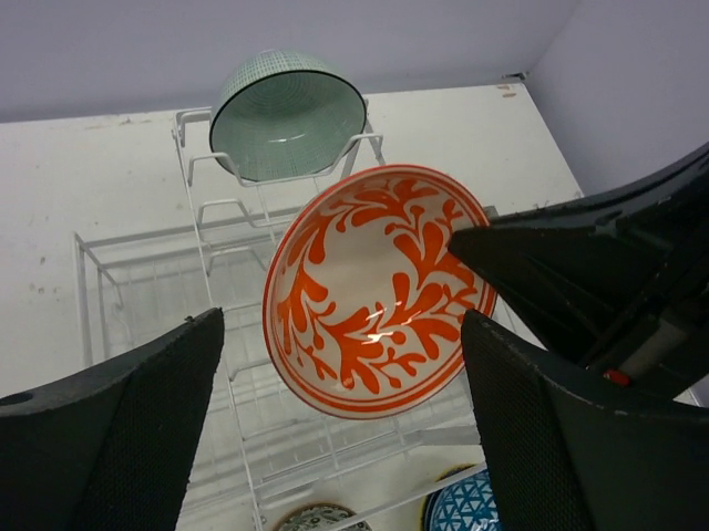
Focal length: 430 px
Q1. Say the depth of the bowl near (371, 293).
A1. About 0.219 meters

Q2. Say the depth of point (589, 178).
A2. About 0.764 meters

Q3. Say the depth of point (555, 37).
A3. About 0.759 meters

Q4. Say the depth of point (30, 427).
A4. About 0.064 meters

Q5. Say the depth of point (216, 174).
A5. About 0.588 meters

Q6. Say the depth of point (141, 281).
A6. About 0.511 meters

